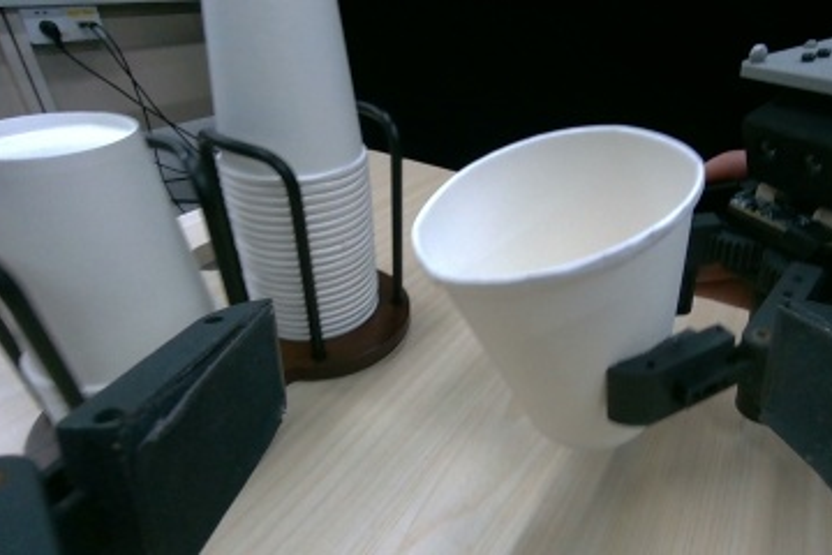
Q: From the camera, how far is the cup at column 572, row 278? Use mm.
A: About 124 millimetres
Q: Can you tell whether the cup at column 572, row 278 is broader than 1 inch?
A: Yes
